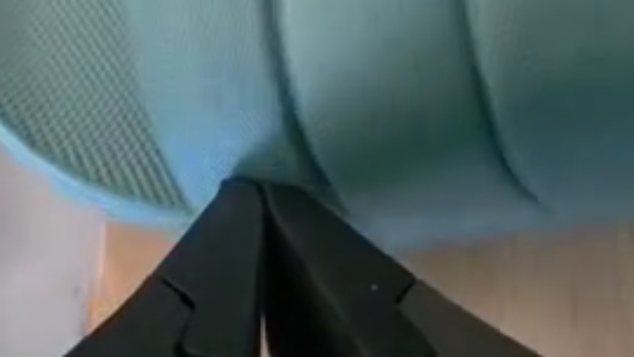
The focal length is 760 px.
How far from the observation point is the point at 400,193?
124 mm

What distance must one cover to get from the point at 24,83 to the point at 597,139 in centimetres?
9.9

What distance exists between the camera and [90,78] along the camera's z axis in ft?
0.446

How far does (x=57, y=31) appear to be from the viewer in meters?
0.139

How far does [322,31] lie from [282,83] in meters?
0.010

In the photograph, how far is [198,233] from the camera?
0.087 m

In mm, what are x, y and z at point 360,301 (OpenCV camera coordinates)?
(4, 11, 73)

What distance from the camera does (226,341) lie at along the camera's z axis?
64 millimetres

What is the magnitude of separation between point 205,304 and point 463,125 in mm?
62

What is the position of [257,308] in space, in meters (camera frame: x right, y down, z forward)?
(-0.006, 0.012, 0.073)

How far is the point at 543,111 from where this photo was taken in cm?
11.8

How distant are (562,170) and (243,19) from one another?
0.181 feet

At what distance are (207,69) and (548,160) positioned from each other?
55 millimetres

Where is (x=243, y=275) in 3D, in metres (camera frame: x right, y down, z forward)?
(-0.007, 0.009, 0.076)

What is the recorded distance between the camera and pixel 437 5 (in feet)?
0.380

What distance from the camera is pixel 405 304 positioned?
7.3cm

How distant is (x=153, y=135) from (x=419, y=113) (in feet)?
0.150

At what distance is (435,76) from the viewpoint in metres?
0.117
